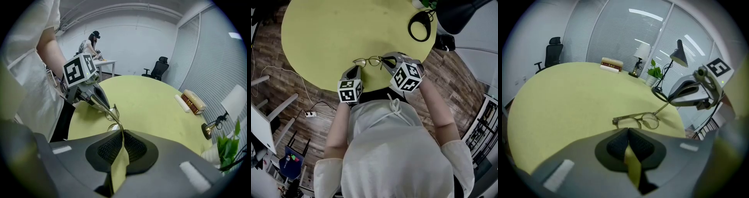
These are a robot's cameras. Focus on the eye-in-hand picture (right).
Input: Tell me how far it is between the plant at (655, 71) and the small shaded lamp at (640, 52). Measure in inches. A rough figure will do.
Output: 10 in
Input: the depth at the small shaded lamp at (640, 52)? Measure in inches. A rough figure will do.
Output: 20 in
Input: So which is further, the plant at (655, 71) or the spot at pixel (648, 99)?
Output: The plant at (655, 71)
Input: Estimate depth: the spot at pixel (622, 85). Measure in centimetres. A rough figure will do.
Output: 31 cm
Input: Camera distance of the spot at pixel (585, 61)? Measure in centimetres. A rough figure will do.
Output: 90 cm
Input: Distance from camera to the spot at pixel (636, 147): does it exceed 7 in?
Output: Nope
